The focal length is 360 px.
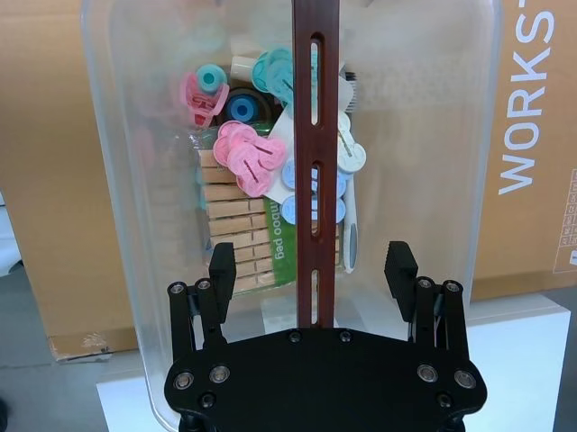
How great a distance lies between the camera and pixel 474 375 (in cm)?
10.8

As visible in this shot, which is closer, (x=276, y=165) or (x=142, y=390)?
(x=276, y=165)

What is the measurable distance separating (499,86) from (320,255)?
0.967 feet

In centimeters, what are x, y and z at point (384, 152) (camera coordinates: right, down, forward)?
(9.0, -5.9, 32.7)

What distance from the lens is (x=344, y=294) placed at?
1.190ft

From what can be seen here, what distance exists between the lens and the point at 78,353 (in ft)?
1.185

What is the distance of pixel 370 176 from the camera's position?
0.344m

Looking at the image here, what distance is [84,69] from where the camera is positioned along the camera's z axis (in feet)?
0.951

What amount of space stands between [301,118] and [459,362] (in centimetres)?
10.7

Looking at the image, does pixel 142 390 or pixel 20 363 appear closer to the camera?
pixel 142 390

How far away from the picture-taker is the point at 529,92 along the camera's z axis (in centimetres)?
34.2

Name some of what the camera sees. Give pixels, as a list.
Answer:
- handle [316, 117]
- basket wall [126, 179]

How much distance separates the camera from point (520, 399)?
0.413 metres

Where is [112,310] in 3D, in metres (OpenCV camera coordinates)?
(-0.176, 0.095, 0.354)

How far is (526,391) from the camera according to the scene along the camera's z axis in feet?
1.348

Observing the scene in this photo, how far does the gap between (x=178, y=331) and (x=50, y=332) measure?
11.61 inches

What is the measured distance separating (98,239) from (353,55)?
0.937ft

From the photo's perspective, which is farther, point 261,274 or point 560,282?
point 560,282
